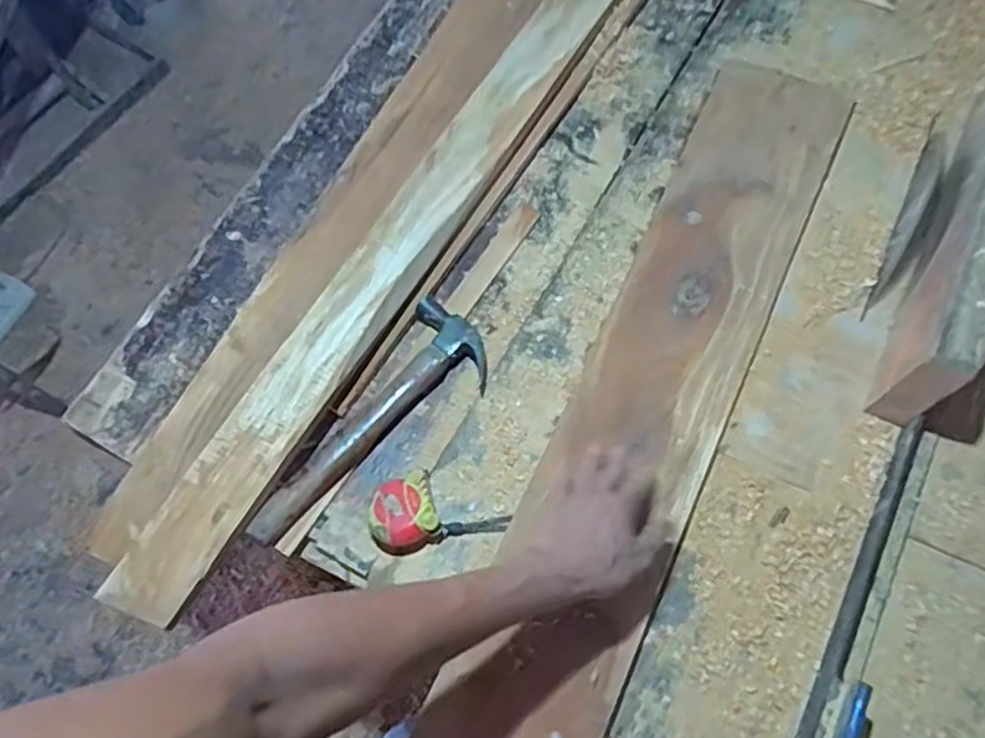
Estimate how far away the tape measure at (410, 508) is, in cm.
76.1
